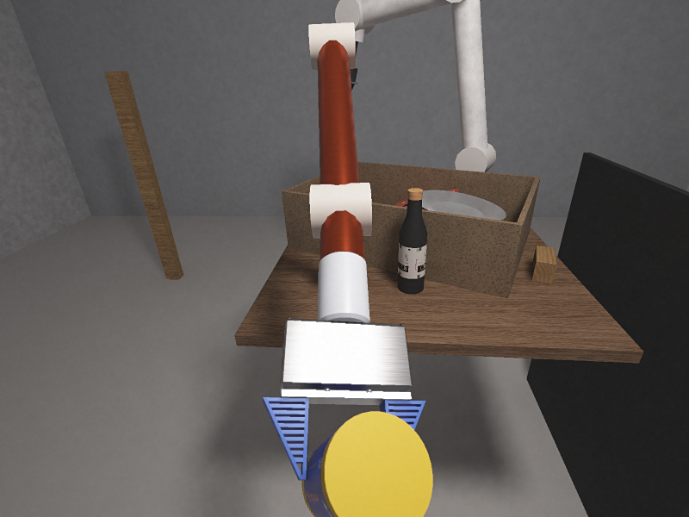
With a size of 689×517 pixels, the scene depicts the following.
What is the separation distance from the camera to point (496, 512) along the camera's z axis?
3.875ft

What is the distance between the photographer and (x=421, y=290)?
82.2 cm

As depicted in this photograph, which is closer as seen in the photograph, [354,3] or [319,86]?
[319,86]

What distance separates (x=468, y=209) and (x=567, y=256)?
2.009ft

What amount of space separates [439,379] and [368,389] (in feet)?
5.053

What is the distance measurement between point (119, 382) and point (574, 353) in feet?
6.310

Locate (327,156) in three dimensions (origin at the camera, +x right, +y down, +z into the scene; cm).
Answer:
(-1.9, -11.8, 41.9)

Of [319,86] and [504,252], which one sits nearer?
[319,86]

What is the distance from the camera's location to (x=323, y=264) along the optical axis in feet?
1.147

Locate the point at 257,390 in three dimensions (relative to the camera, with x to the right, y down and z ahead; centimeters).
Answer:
(-40.5, 61.2, 168.0)

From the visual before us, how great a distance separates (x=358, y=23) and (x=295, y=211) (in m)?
0.672

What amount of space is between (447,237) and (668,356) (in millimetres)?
592

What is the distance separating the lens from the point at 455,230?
782 mm

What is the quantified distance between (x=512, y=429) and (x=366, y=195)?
1.457 meters

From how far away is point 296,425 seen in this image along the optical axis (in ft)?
0.891

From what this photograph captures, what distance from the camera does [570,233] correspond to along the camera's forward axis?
129.5 centimetres

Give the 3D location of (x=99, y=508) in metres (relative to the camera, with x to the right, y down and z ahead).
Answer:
(-0.837, 0.855, 1.240)

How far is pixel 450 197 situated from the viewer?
1.012 metres

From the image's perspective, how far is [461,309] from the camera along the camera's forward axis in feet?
2.481

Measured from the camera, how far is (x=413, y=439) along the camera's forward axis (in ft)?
0.676

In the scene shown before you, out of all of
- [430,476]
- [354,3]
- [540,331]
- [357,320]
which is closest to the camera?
[430,476]

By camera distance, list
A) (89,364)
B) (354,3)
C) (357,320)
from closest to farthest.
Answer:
1. (357,320)
2. (354,3)
3. (89,364)
